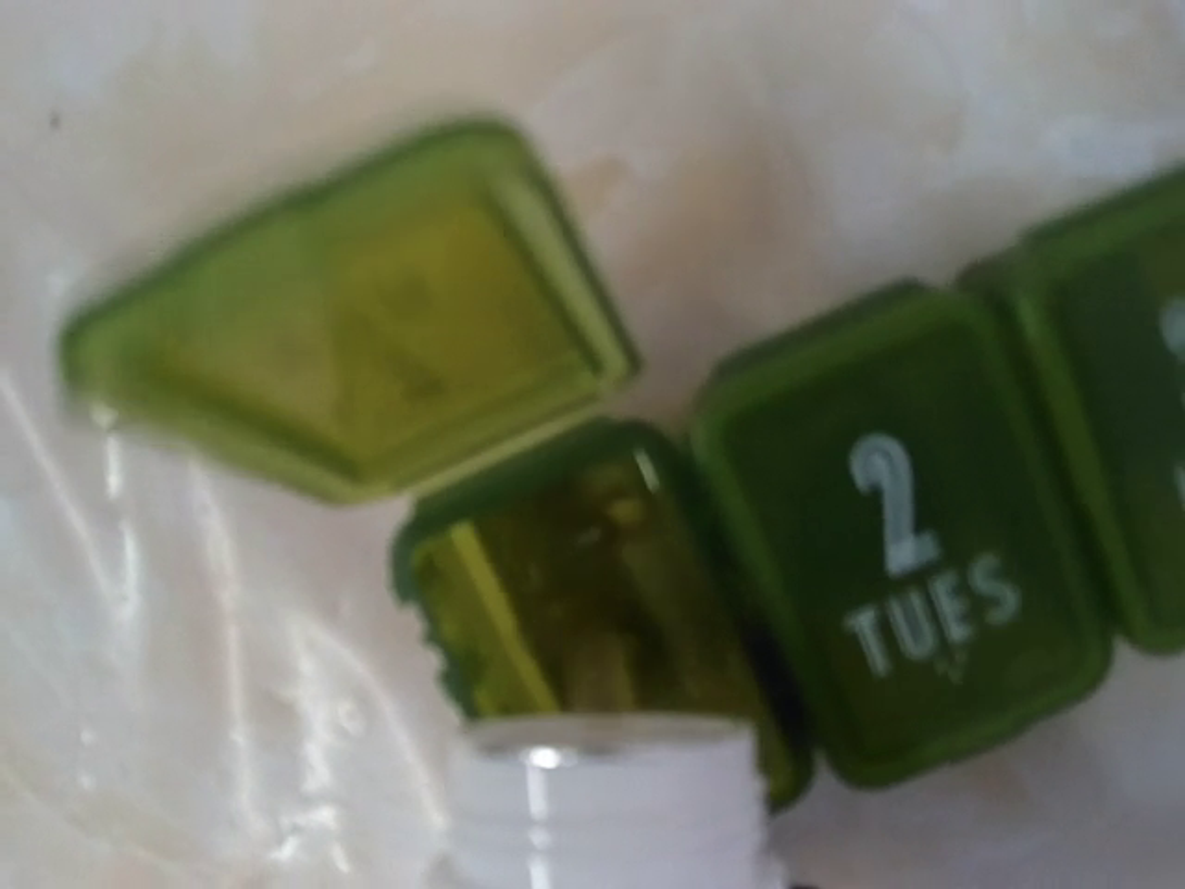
In the frame, the small white bottle relative to the green block near (871, 449) is on the left.
Looking at the image, the green block near (871, 449) is positioned relative to the small white bottle in this vertical direction: up.
